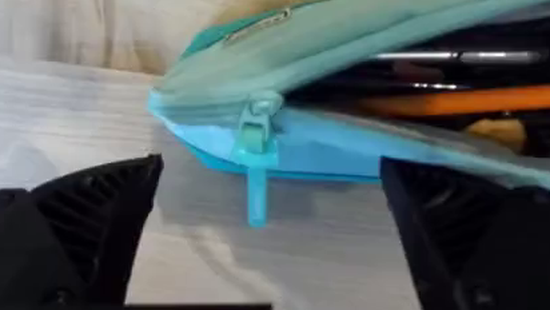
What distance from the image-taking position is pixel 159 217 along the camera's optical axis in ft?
0.94

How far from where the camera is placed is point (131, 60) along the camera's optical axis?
0.897 ft

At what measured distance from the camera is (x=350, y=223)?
278 millimetres

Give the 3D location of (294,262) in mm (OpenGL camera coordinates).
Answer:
(11, -61, -285)

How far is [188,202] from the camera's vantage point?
0.934ft

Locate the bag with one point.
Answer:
[367, 151]

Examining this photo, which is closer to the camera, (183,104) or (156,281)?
(183,104)

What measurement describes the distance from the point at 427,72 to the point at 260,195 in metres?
0.09

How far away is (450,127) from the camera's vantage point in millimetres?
229

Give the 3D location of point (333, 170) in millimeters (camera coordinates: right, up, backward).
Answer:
(29, -7, -245)

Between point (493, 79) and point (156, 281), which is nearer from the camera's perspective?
point (493, 79)

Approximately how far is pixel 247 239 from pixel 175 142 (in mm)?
70

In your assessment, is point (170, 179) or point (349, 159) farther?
point (170, 179)

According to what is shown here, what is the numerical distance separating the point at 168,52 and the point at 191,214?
0.09 metres

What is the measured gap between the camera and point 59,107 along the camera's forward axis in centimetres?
28.2

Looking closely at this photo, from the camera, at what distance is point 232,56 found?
0.21 m

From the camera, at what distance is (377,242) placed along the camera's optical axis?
278 mm

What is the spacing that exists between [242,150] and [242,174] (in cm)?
7.6
